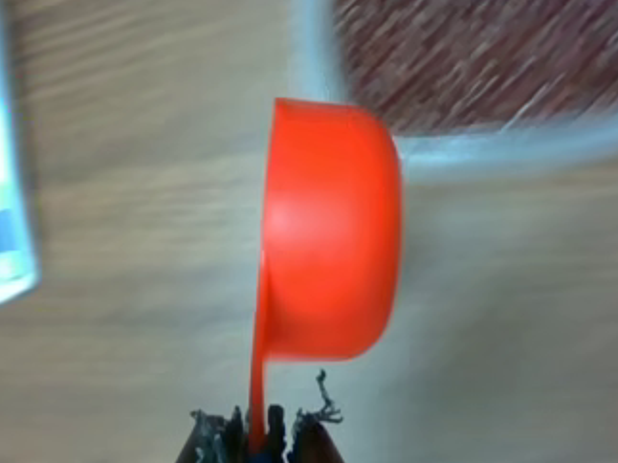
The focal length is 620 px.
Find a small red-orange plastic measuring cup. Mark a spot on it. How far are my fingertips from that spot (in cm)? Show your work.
Where the fingertips would meet: pixel (281, 453), depth ≈ 9.5 cm
Small red-orange plastic measuring cup: pixel (331, 215), depth ≈ 10.9 cm
Forward = object depth - fingertip depth = 10.9 - 9.5 = 1.4 cm
Right of the fingertips ≈ 0.9 cm
Down from the fingertips ≈ -3.7 cm
Straight-line distance = √(forward² + right² + down²) = √(1.4² + 0.9² + (-3.7)²) = 4.1 cm
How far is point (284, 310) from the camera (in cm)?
11.1
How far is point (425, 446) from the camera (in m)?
0.313
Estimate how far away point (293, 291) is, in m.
0.110
